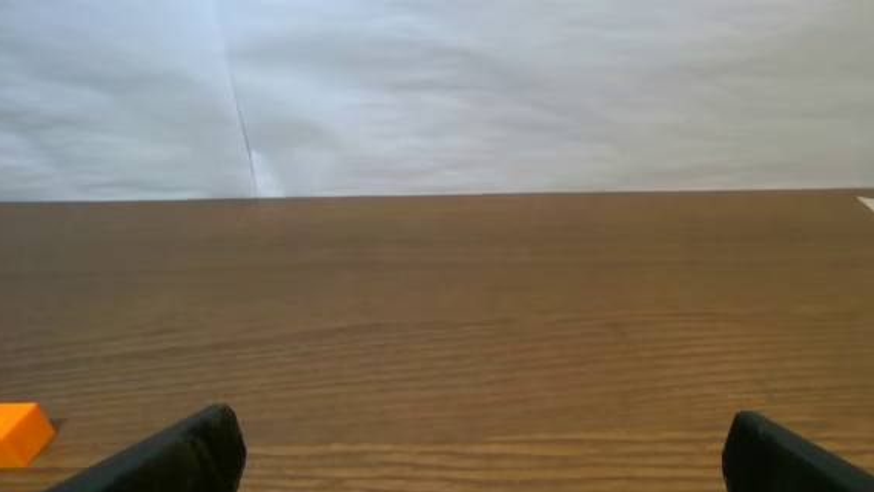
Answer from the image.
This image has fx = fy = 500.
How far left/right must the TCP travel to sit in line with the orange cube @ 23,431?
10.7 inches left
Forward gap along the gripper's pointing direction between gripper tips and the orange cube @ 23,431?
5.5 inches
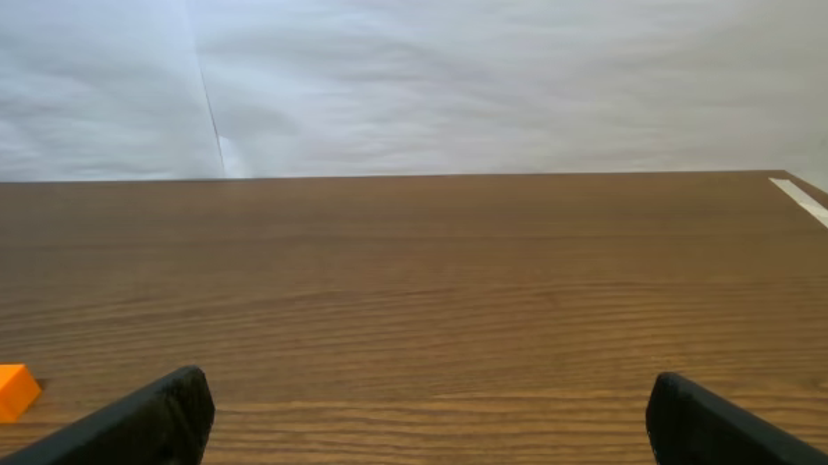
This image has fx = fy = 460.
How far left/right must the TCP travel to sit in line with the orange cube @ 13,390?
10.7 inches left
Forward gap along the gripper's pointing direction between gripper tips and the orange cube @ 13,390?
5.5 inches
